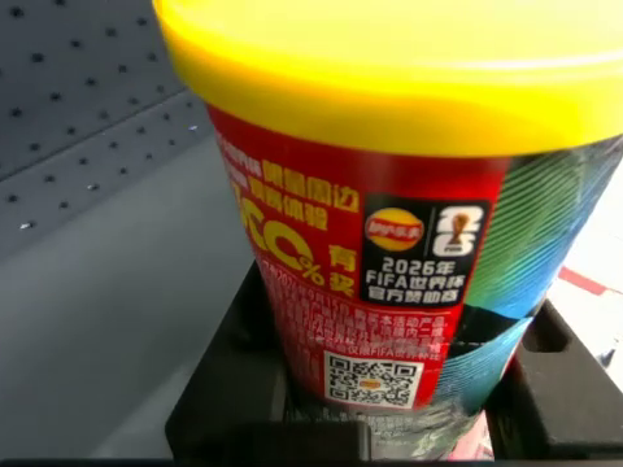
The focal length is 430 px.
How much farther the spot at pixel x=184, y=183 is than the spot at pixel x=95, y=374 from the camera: 124 mm.
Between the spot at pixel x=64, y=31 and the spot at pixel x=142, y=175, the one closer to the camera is the spot at pixel x=64, y=31.
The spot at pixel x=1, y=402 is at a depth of 238 mm.
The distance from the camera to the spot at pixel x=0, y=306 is 282 mm.
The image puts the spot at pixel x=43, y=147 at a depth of 301 mm.
